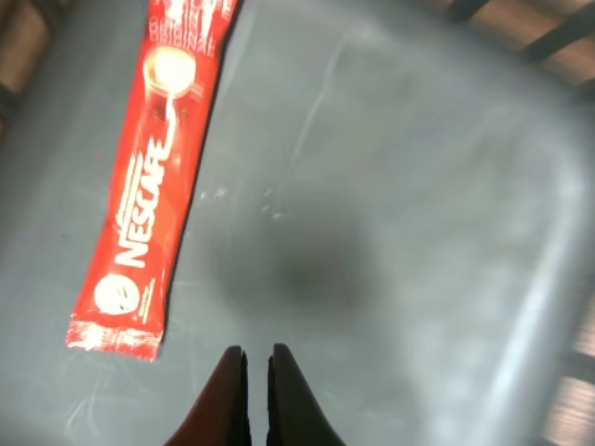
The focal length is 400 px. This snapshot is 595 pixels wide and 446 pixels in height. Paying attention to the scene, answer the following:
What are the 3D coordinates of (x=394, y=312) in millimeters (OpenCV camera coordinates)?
(40, 37, 171)

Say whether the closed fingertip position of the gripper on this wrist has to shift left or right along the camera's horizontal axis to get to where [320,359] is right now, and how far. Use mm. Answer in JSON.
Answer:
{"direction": "right", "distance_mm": 19}

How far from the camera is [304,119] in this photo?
16.7 cm

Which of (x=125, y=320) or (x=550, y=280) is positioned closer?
(x=125, y=320)

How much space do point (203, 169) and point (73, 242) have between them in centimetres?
5.7

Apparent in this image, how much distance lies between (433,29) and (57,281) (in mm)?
183

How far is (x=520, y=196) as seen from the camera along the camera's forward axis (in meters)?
0.184

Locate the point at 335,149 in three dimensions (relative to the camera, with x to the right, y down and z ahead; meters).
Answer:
(0.015, -0.031, 0.169)

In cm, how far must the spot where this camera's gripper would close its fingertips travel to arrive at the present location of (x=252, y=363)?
6.8

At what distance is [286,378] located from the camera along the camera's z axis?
2.93 inches

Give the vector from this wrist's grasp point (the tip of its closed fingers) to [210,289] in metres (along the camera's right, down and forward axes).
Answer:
(-0.025, -0.008, 0.062)

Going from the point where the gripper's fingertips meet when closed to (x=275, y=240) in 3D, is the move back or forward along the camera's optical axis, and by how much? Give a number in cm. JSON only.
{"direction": "forward", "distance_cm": 6.8}

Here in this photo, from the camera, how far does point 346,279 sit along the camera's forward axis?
0.551 feet

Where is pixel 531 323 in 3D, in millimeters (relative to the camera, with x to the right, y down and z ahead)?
(99, 43, 180)

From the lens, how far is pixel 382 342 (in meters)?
0.170

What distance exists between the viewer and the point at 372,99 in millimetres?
173

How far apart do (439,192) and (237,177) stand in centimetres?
8.6

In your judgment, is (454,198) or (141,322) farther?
(454,198)

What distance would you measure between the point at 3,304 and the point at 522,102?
22.7 cm

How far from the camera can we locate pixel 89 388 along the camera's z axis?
14.6 centimetres

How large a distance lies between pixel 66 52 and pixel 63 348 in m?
0.111

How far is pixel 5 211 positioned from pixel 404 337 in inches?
6.45

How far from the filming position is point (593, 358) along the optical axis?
166mm

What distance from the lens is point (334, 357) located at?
0.166 metres

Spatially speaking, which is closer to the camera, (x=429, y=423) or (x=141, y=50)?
(x=141, y=50)
